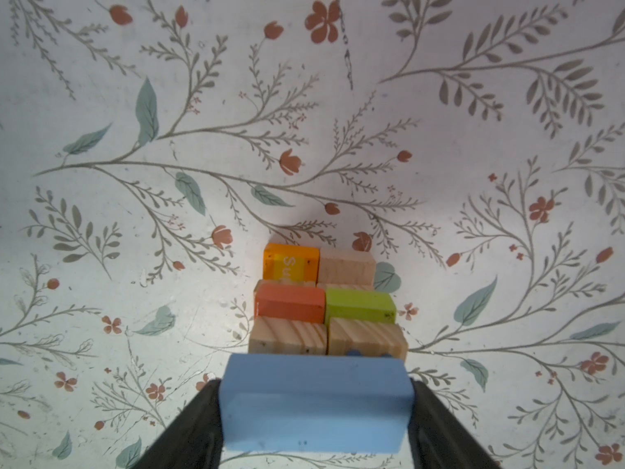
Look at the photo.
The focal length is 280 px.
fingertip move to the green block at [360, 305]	0.020 metres right, 0.013 metres up, 0.030 metres forward.
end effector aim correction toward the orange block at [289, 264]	0.012 metres left, 0.014 metres up.
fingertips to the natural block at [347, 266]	0.063 metres.
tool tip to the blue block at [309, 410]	0.010 metres.
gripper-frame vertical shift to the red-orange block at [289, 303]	0.015 metres up.
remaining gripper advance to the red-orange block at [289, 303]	0.029 metres.
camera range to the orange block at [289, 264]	0.141 metres.
